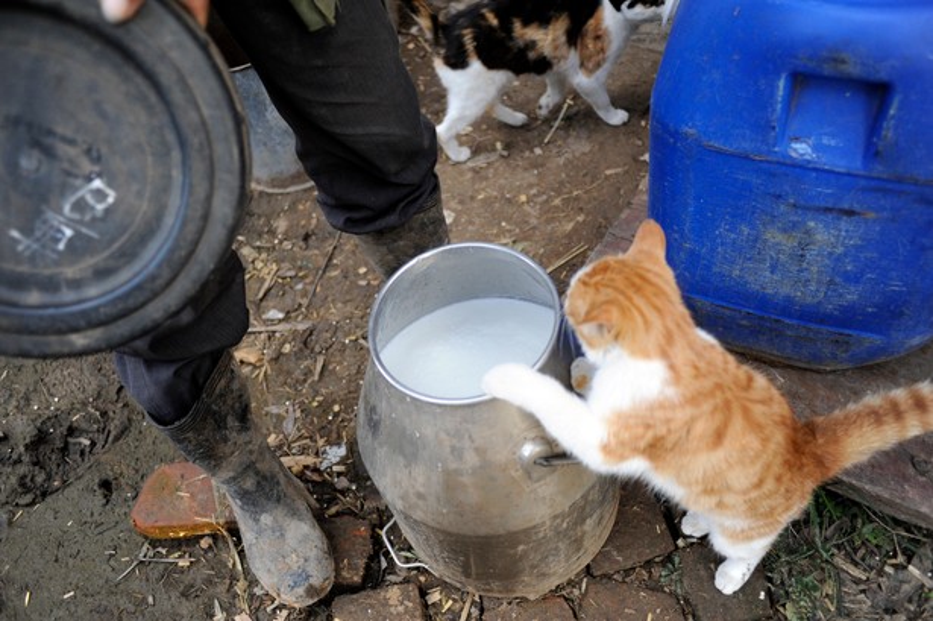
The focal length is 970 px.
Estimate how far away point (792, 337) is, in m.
1.477
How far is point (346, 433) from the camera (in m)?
1.681
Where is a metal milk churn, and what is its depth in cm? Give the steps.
Location: (478, 444)
Opposite edges: (424, 255), (524, 595)
Size in the image = √((524 - 424)² + (595 - 255)²) = 354 px
Actual size ≈ 45.5 cm
Depth = focal length · actual size / size in the image = 970 · 45.5 / 354 = 124.7 cm
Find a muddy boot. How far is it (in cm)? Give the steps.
Location: (257, 491)
Opposite edges: (205, 387), (314, 600)
Size in the image = √((314 - 205)² + (600 - 387)²) = 239 px
Actual size ≈ 35.6 cm
Depth = focal length · actual size / size in the image = 970 · 35.6 / 239 = 144.5 cm
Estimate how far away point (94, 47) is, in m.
0.929
